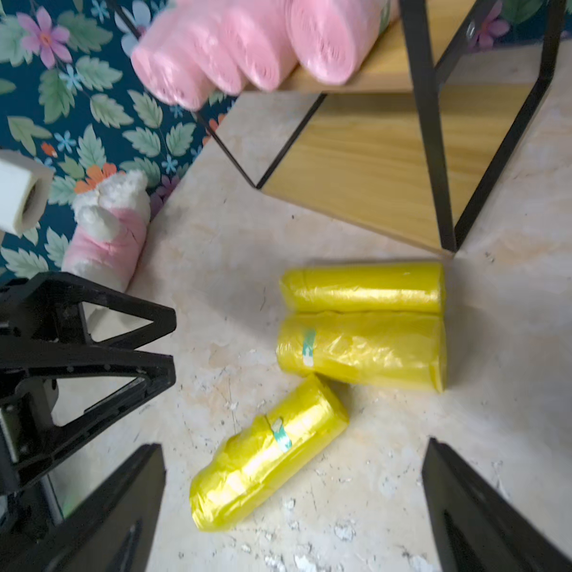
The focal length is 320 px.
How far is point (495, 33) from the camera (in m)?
0.405
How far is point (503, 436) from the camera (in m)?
0.220
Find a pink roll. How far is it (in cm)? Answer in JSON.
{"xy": [334, 28], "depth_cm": 16.5}
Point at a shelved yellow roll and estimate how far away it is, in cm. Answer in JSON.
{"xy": [404, 287], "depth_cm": 25.6}
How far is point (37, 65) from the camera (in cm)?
48.3
